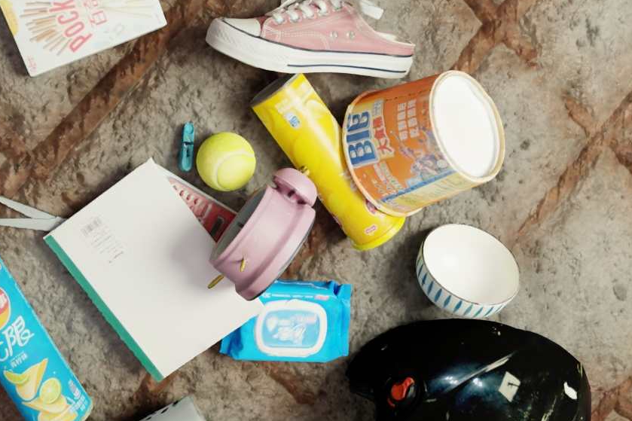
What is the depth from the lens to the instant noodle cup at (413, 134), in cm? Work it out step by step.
Opposite edges: (348, 172), (497, 108)
Real size across the view ≈ 17.4 cm
Apparent size = √((497 - 348)² + (172 - 108)²) = 162 px
Focal length ≈ 690 px
Depth = focal length × real size / apparent size = 690 × 17.4 / 162 = 74.1 cm
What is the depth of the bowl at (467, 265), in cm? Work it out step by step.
Opposite edges: (415, 272), (519, 272)
Real size across the view ≈ 12.4 cm
Apparent size = 519 - 415 = 104 px
Depth = focal length × real size / apparent size = 690 × 12.4 / 104 = 82.3 cm
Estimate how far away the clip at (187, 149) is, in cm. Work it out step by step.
Opposite edges: (188, 122), (184, 171)
Real size across the view ≈ 5.6 cm
Apparent size = √((188 - 184)² + (171 - 122)²) = 49 px
Depth = focal length × real size / apparent size = 690 × 5.6 / 49 = 78.9 cm
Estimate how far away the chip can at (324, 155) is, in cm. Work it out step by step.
Opposite edges: (271, 83), (384, 243)
Real size across the view ≈ 22.1 cm
Apparent size = √((384 - 271)² + (243 - 83)²) = 196 px
Depth = focal length × real size / apparent size = 690 × 22.1 / 196 = 77.8 cm
